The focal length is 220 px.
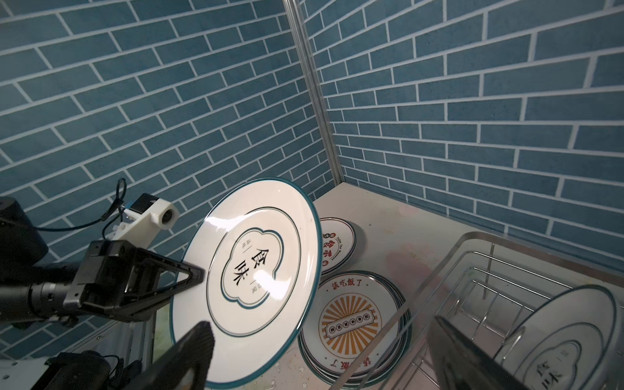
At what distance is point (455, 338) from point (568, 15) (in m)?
0.435

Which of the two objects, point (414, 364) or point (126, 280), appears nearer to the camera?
point (126, 280)

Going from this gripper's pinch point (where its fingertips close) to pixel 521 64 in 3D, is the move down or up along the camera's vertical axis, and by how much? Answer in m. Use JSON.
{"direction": "up", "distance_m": 0.252}

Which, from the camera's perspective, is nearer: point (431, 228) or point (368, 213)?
point (431, 228)

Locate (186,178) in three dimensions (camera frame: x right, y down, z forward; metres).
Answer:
(-0.375, -0.069, 0.628)

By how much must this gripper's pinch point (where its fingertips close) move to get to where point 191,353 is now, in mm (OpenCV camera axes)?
(-43, -1, -17)

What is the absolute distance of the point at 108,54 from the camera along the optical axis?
1.589 ft

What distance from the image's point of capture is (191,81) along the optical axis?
0.578m

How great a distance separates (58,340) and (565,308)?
1.024 meters

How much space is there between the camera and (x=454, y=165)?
1.640 feet

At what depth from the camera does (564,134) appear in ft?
1.094

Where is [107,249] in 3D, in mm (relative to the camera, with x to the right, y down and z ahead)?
(-217, 43, 225)

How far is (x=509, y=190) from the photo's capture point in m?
0.435

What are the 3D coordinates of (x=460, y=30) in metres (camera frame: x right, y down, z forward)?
(0.245, -0.280, 0.376)

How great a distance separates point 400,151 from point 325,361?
499mm

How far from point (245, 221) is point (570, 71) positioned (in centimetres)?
47.5

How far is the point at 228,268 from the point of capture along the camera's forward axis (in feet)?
0.823

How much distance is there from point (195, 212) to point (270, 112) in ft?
1.234

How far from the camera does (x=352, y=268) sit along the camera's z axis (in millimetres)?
514

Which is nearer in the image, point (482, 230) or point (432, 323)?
point (432, 323)

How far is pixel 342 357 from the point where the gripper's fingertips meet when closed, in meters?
0.316

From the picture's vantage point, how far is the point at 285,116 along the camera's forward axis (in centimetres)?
74.4

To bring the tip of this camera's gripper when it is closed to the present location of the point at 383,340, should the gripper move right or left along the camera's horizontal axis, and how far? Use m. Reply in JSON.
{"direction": "right", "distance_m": 0.108}

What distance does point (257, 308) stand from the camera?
0.687ft

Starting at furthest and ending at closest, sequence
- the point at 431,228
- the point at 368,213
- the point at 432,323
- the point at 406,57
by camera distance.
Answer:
the point at 368,213 → the point at 431,228 → the point at 406,57 → the point at 432,323

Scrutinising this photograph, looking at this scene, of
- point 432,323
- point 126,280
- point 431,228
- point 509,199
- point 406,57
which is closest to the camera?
point 432,323

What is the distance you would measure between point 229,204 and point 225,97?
477mm
